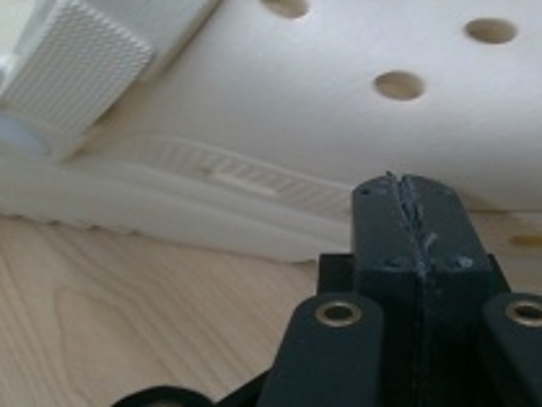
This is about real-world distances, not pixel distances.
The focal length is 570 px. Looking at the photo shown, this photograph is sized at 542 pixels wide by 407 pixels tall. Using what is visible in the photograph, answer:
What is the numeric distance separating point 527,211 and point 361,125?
0.113 ft

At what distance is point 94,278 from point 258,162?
0.09 metres

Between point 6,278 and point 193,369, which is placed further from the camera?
point 6,278

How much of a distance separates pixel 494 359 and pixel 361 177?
0.174 feet

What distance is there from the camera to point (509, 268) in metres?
0.11

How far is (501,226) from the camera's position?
0.10 meters

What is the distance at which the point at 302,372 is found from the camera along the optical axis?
6.2 centimetres

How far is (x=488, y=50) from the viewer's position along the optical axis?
9.5 centimetres

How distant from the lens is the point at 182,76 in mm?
135

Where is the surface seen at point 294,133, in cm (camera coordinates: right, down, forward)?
(0.5, -1.4, 11.1)

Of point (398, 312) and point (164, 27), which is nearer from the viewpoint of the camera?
point (398, 312)

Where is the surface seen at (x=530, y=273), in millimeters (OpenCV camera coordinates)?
(54, 15, 112)

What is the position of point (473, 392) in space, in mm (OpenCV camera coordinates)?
(28, 26, 75)

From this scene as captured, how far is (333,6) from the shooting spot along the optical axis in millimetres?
106

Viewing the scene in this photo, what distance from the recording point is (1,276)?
0.20m

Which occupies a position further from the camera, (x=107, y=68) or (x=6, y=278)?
(x=6, y=278)

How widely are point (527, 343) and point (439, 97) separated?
0.153ft

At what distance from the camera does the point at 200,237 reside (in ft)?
0.57

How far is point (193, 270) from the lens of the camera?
175mm

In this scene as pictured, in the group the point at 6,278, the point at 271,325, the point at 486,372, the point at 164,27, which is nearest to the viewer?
the point at 486,372

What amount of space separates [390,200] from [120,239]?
118 millimetres

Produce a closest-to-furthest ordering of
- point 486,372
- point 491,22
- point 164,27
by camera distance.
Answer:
point 486,372 → point 491,22 → point 164,27
